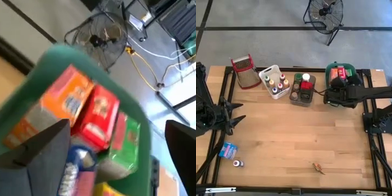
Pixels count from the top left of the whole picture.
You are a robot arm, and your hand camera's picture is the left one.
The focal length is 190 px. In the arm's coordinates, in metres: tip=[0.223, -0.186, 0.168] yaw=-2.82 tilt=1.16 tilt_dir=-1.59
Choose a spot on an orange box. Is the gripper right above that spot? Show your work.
Orange box: pixel (60, 103)
Where the gripper would land: (12, 189)
Error right in the image ≈ -0.010 m, ignoring height (the point only appears right of the landing spot because of the viewpoint)
Error up in the image ≈ 0.055 m
Image right, in the arm's axes = (cos(yaw), sin(yaw)) = (cos(-2.82), sin(-2.82)) = (-0.949, -0.316)
Image up, in the arm's axes = (-sin(yaw), cos(yaw)) = (0.316, -0.949)
Move = error right * image right + error up * image up = -0.010 * (-0.949, -0.316) + 0.055 * (0.316, -0.949) = (0.027, -0.049) m
New position = tip + move = (0.223, -0.186) + (0.027, -0.049) = (0.250, -0.235) m
Length of the move = sqrt(0.027^2 + (-0.049)^2) = 0.056 m
Lined up (within 0.02 m)? 0.056 >= 0.02, so no
